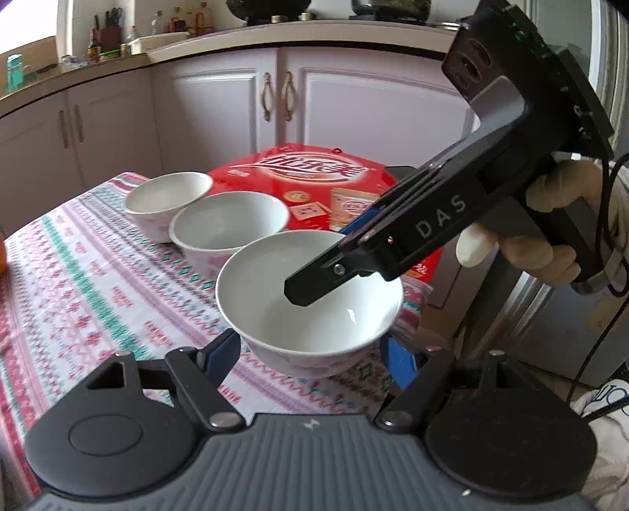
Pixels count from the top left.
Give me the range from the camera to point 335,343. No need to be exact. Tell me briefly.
Roughly 17 cm.
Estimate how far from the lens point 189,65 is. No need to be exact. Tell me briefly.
About 77 cm.
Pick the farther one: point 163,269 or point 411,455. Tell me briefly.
Point 163,269 is the farther one.
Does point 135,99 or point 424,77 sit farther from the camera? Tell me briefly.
It's point 135,99.
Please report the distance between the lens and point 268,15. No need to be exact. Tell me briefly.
Close to 72 cm.
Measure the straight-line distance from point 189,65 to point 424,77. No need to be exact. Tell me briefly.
About 76 cm apart.
